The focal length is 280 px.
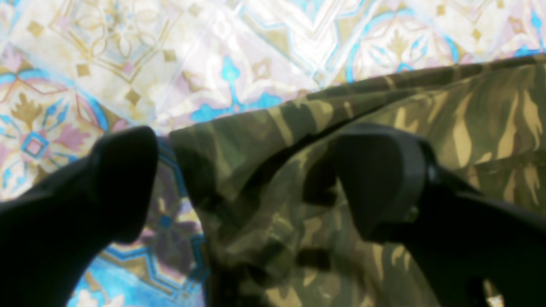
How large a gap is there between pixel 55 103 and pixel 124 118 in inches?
1.54

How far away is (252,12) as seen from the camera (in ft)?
0.580

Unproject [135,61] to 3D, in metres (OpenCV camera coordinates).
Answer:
(-0.083, -0.055, 0.165)

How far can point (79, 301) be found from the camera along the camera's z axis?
0.167 meters

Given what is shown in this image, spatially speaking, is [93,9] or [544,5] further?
[544,5]

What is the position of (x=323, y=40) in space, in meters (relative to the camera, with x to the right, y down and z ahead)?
(0.033, -0.075, 0.187)

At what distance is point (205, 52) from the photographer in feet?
0.567

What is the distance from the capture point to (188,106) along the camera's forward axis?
0.568ft

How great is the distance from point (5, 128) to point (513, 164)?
1.113 ft

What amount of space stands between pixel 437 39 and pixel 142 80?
20.3 cm

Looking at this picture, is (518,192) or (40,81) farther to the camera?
(518,192)

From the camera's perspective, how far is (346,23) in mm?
189

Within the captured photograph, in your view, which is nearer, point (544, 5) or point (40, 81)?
point (40, 81)

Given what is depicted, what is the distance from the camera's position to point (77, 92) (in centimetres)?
15.9

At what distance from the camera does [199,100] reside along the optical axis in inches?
6.86

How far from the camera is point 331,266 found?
0.643ft

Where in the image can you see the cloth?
[490,123]

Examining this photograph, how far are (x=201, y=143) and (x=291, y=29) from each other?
0.094m
